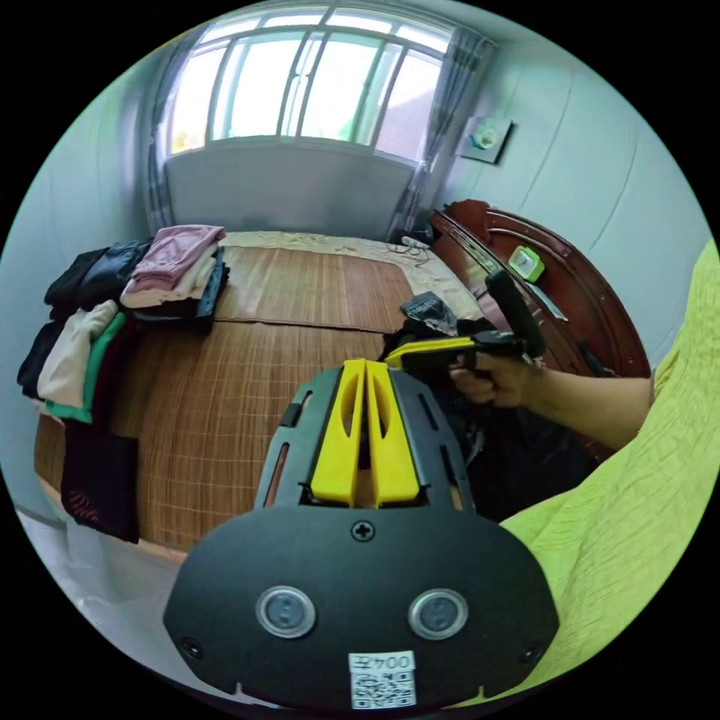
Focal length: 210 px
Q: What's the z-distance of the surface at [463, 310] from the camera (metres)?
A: 0.981
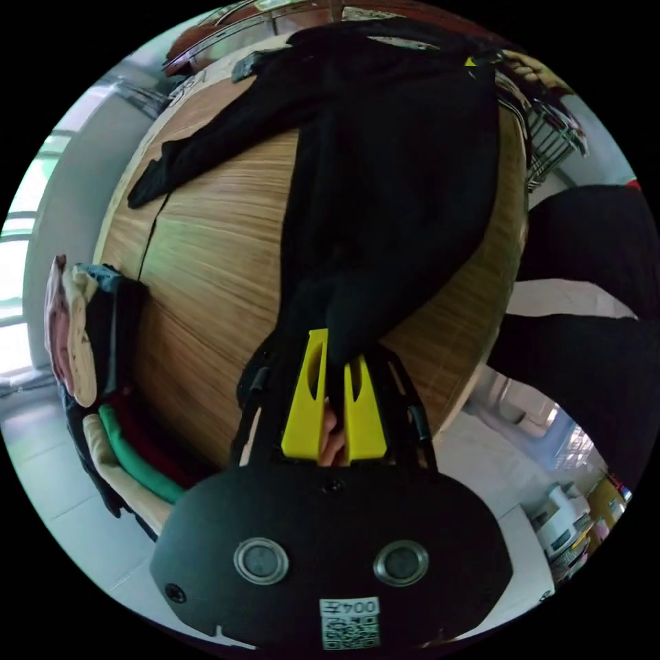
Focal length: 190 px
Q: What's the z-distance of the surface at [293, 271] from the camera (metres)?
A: 0.244
